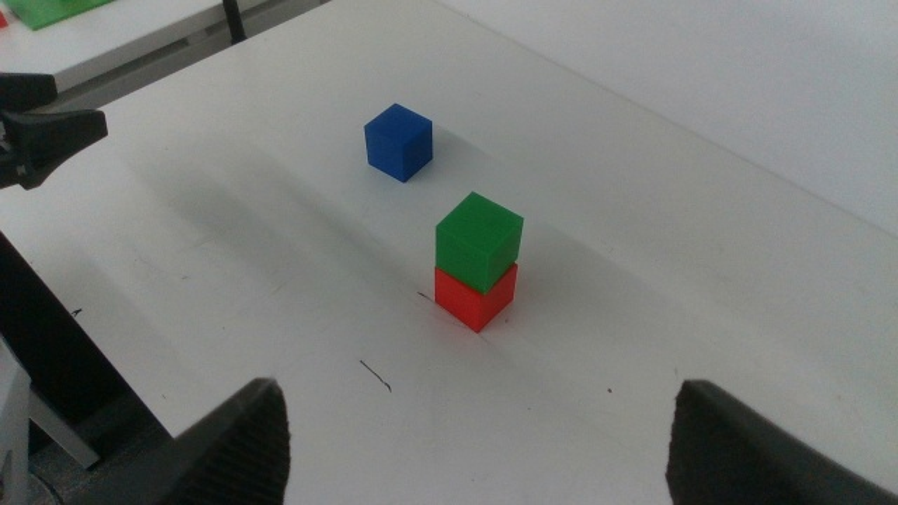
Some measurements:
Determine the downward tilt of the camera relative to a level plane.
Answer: 49°
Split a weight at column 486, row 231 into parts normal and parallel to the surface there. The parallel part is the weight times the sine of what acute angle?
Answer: 2°
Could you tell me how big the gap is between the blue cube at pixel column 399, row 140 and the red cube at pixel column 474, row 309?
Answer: 14.9 centimeters
